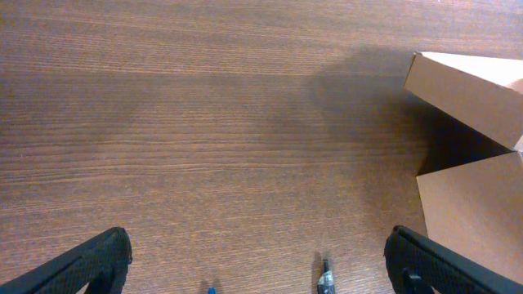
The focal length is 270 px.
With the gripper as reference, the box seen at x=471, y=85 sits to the right.
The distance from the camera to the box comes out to 21.3 centimeters.
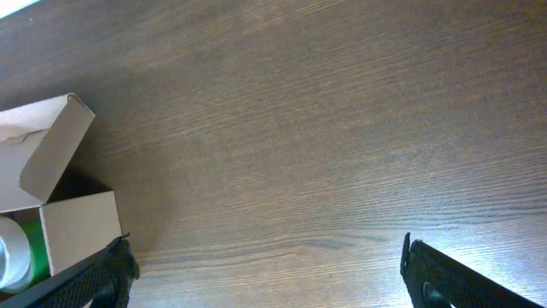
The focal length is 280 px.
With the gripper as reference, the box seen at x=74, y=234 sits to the left.
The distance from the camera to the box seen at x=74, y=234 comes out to 31.1 centimeters.
